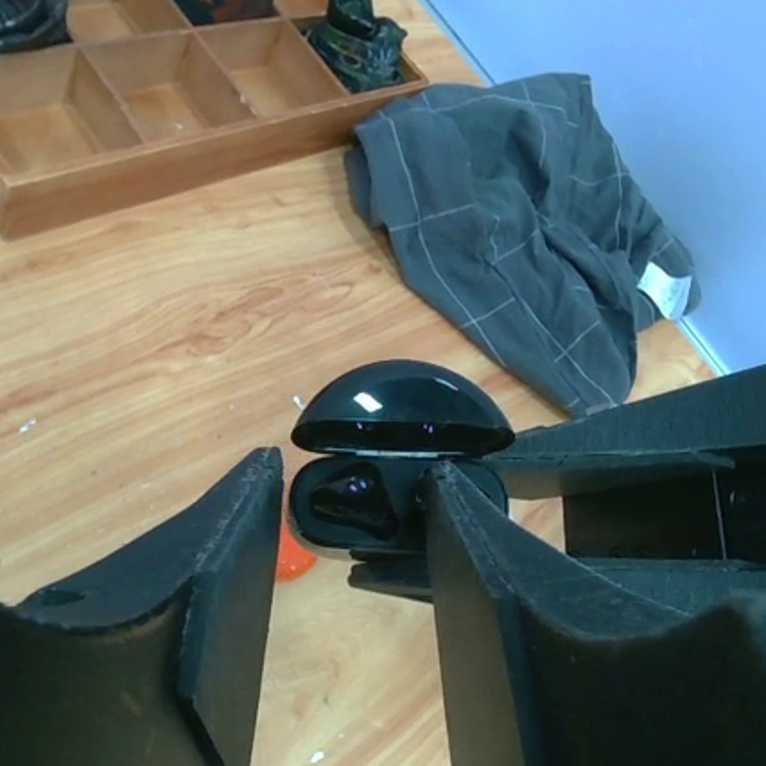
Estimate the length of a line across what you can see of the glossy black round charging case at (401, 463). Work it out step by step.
Physical size ≈ 4.0 cm
Opposite edges: (401, 361), (401, 553)
Size in pixels = 553 - 361 = 192 px
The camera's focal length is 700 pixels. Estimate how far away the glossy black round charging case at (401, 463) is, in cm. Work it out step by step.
Distance = focal length × physical size / size in pixels = 700 × 4.0 / 192 = 14.6 cm
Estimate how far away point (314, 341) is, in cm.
45.5
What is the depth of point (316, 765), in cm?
33.5
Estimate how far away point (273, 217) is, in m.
0.49
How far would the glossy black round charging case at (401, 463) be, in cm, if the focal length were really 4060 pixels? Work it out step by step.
Distance = focal length × physical size / size in pixels = 4060 × 4.0 / 192 = 84.6 cm
